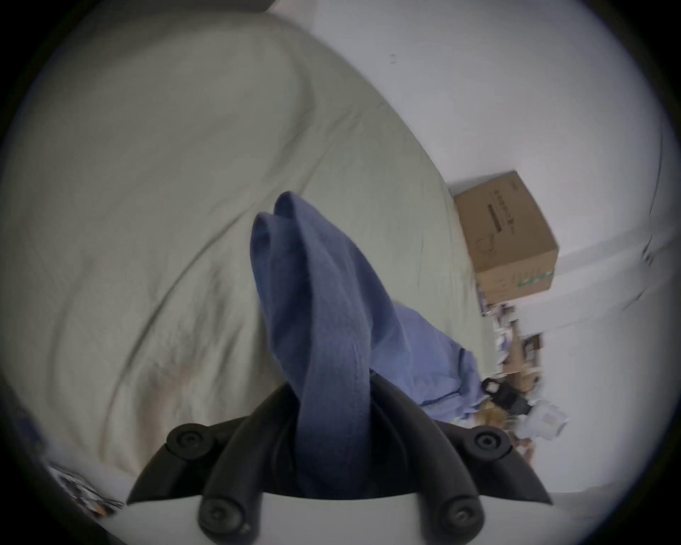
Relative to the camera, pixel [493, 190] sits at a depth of 95 cm.
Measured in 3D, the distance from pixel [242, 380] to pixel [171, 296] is 7 cm.
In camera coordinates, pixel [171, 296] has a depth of 10 cm.
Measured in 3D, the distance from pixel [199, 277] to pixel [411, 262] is 31 cm.
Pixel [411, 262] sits 33 cm from the camera.
